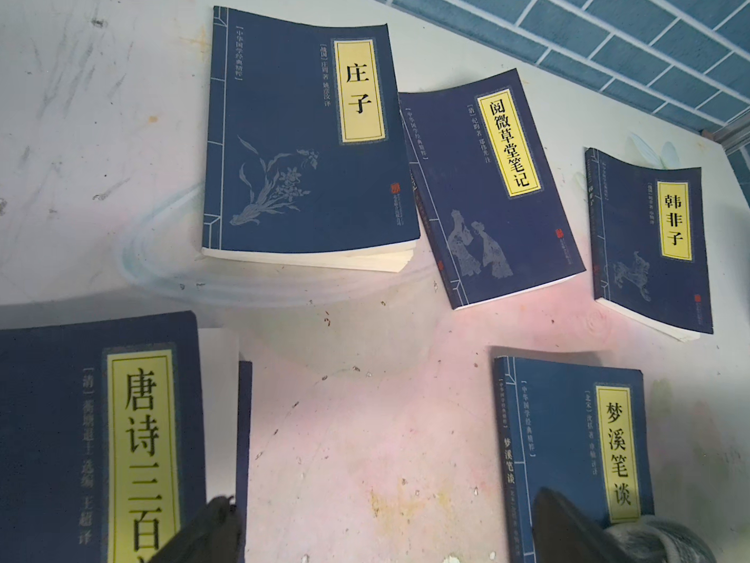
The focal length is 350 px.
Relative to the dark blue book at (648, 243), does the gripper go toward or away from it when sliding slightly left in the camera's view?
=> Away from
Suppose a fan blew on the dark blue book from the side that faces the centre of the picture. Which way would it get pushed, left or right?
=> Right
